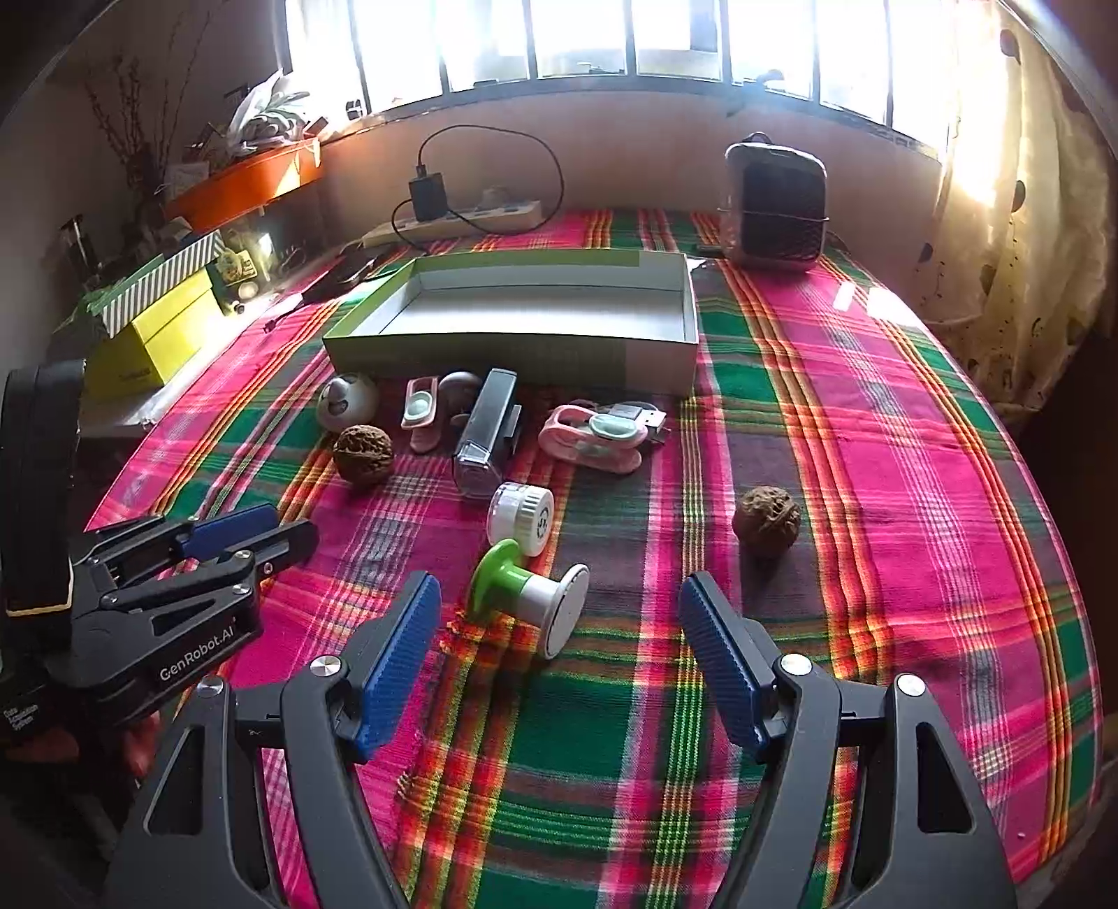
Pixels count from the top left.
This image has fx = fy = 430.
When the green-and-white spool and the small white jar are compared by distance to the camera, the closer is the green-and-white spool.
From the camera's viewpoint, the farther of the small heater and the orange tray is the orange tray.
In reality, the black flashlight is 0.9 inches wide.
